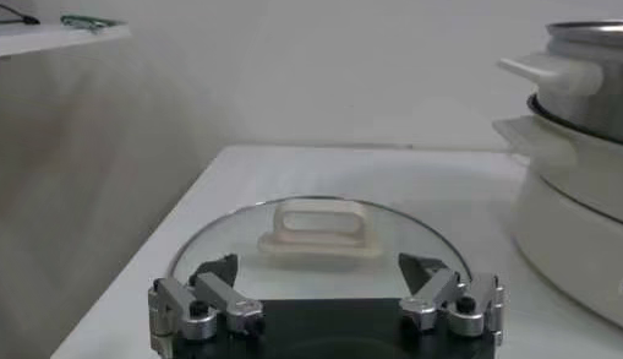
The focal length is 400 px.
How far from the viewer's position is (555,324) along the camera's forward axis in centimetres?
33.3

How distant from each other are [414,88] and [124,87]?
0.506 metres

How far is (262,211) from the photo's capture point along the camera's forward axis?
19.24 inches

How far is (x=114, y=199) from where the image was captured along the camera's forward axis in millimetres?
786

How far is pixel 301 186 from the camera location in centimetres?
56.2

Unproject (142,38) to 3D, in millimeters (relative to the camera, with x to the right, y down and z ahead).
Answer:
(-288, -240, 666)

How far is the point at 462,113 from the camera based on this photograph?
673 millimetres

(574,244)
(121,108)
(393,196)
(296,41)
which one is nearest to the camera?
(574,244)

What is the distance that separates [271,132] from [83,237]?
0.467 m

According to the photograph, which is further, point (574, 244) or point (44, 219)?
point (44, 219)

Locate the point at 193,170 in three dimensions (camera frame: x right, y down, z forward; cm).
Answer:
(-22.2, -1.6, 75.0)

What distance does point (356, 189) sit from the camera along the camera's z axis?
55.6 centimetres

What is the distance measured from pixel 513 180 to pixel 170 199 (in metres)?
0.597

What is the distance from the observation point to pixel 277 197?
529 millimetres

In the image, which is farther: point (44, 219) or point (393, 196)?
point (44, 219)

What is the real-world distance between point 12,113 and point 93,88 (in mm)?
178

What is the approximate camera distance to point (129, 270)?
1.284 feet

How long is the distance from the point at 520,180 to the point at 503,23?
241 mm

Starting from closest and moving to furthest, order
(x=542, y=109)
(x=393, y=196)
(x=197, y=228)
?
1. (x=542, y=109)
2. (x=197, y=228)
3. (x=393, y=196)

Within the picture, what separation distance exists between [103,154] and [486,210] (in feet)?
2.190

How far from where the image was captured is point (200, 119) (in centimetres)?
71.2

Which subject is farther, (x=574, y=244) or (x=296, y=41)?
(x=296, y=41)

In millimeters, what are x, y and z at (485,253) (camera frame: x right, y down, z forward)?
(180, 76, 425)
